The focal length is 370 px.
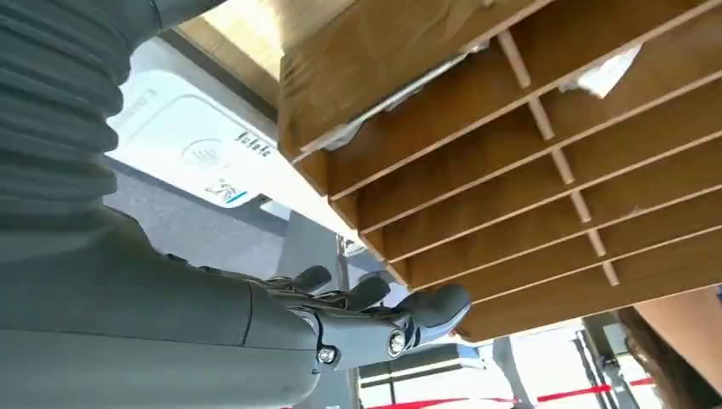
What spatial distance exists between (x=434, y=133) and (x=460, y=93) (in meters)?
0.021

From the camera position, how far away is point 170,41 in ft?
0.601

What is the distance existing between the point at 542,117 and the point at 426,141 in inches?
1.83

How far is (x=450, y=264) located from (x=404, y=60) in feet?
0.370

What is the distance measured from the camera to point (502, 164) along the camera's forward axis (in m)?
0.160

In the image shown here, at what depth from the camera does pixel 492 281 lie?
21.1 cm

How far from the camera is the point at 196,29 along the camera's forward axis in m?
0.186

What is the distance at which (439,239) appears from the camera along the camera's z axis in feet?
0.619

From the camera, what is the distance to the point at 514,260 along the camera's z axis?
20.7 centimetres

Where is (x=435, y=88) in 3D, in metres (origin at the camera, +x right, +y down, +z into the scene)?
(0.034, -0.055, 0.170)

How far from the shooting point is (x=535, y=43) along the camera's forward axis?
144 mm

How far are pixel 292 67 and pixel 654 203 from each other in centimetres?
18.4

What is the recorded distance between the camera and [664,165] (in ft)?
0.540

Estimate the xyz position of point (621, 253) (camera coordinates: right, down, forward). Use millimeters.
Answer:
(129, 23, 181)

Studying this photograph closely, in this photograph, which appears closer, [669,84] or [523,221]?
[669,84]

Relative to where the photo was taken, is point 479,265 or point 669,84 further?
point 479,265

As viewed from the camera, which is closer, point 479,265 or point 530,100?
point 530,100

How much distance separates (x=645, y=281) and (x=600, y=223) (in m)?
0.054

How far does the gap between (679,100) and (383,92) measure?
12.2 centimetres

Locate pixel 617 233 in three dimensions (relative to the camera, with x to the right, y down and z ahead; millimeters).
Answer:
(129, 13, 184)

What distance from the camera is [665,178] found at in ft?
0.533
